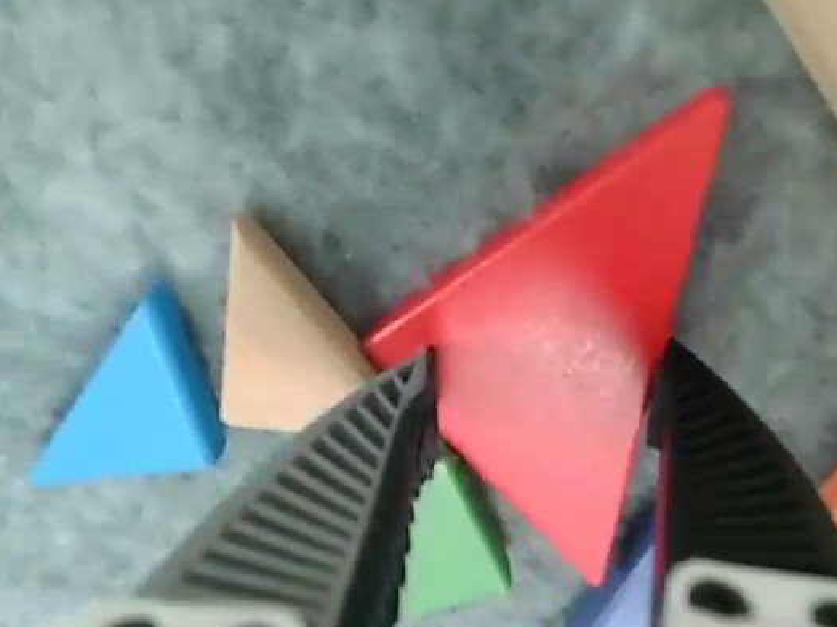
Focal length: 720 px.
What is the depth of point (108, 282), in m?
0.112
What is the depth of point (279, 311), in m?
0.113
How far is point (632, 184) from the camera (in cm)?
10.4
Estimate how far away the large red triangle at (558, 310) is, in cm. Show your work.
Real size ≈ 3.9 cm
Edge pixels: (433, 276), (668, 340)
Apparent size = √((668 − 433)² + (340 − 276)²) = 244 px
Distance = focal length × real size ÷ apparent size = 720 × 3.9 ÷ 244 = 11.5 cm
